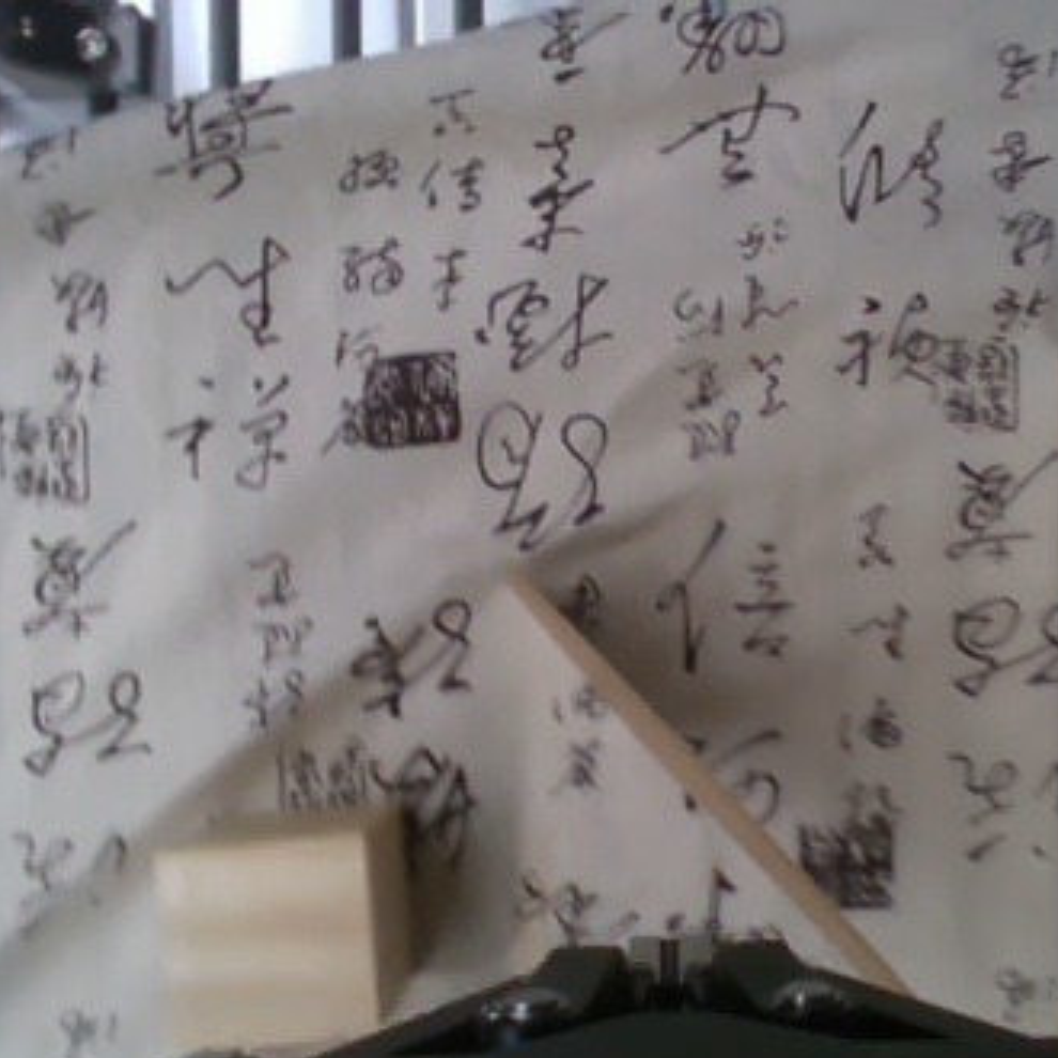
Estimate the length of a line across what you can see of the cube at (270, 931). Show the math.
Physical size ≈ 6.8 cm
Opposite edges: (166, 940), (406, 920)
Size in the image = √((406 − 166)² + (940 − 920)²) = 241 px
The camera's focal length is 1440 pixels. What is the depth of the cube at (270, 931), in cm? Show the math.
Depth = focal length × physical size / size in the image = 1440 × 6.8 / 241 = 40.6 cm
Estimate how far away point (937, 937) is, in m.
0.470
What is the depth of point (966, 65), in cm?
46.8
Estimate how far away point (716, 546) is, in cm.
46.9
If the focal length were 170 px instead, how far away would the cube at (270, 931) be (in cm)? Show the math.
Depth = focal length × physical size / size in the image = 170 × 6.8 / 241 = 4.8 cm
